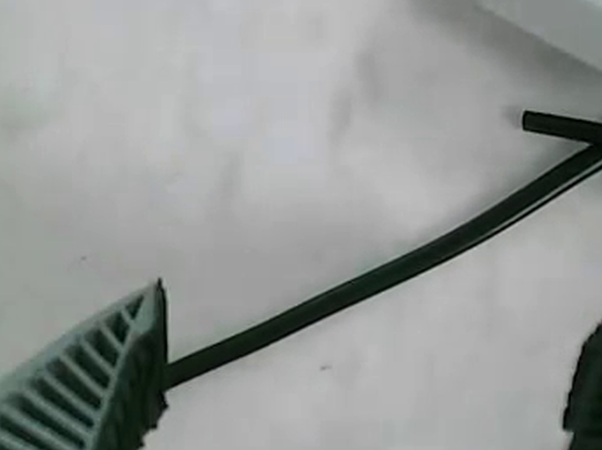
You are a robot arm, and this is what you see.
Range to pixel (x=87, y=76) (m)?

0.178 metres

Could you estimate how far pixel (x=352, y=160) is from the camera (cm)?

17.3 centimetres

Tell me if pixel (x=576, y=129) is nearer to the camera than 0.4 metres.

yes

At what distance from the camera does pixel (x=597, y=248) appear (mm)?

170 millimetres

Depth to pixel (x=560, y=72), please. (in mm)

174 millimetres

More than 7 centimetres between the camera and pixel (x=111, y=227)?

yes

